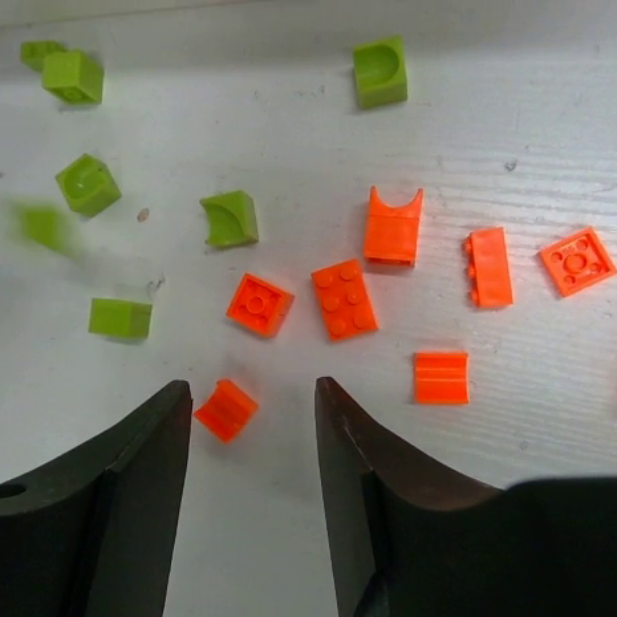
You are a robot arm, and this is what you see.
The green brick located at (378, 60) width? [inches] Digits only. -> 0.7
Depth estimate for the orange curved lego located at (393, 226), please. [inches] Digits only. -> 6.3
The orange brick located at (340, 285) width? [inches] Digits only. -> 0.6
